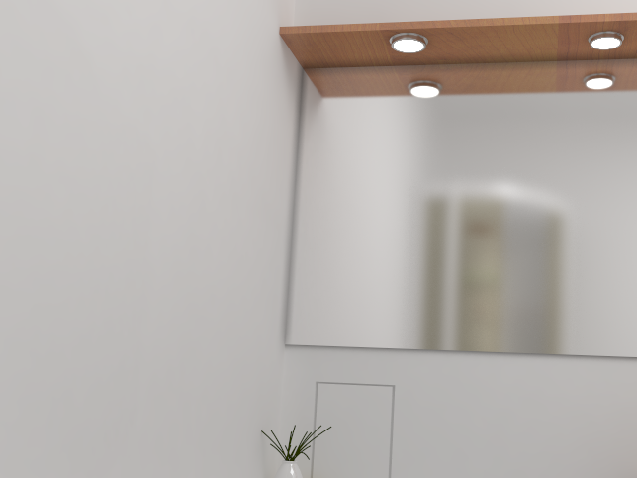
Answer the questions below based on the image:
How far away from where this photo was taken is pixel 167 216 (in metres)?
1.85

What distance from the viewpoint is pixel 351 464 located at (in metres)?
2.55

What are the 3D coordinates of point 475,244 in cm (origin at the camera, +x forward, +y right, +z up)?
(258, 46, -2)

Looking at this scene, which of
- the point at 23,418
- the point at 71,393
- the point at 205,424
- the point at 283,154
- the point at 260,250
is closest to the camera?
the point at 23,418

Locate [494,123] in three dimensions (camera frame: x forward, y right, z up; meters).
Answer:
(2.64, 0.53, 0.35)

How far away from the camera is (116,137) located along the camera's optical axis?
1.63 meters

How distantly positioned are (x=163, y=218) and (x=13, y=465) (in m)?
0.65

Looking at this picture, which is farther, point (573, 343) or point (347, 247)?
point (347, 247)

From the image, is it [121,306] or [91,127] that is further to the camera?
[121,306]

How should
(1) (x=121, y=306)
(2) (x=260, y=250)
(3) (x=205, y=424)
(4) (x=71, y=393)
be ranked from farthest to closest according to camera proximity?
(2) (x=260, y=250), (3) (x=205, y=424), (1) (x=121, y=306), (4) (x=71, y=393)

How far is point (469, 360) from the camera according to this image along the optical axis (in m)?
2.53

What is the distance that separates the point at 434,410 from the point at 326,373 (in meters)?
0.34

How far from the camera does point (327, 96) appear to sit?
280cm

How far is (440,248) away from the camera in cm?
261

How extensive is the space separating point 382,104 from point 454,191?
1.20 feet

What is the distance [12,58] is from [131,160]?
1.29 ft

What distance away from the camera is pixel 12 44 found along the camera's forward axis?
4.34ft

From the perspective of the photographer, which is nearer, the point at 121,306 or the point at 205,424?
the point at 121,306

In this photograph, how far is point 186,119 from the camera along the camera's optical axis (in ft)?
6.36

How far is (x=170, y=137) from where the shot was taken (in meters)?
1.86

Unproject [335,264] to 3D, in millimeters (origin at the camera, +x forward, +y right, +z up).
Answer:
(2676, 53, -79)

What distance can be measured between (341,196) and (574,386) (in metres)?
0.90

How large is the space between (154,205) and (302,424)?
1068 millimetres
